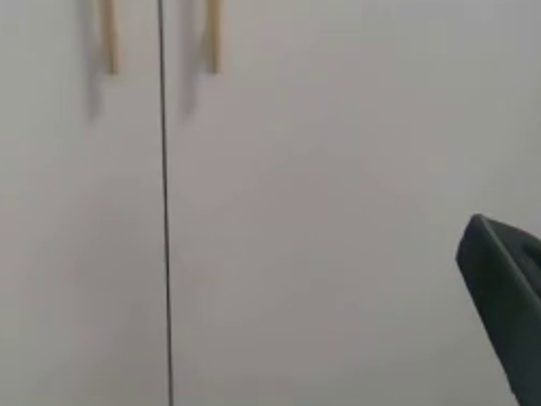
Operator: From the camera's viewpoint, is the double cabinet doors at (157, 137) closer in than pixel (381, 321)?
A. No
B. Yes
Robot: B. Yes
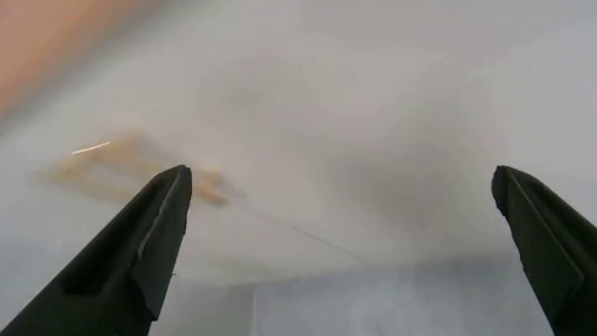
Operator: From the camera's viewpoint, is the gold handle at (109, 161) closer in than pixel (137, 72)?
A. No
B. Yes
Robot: A. No
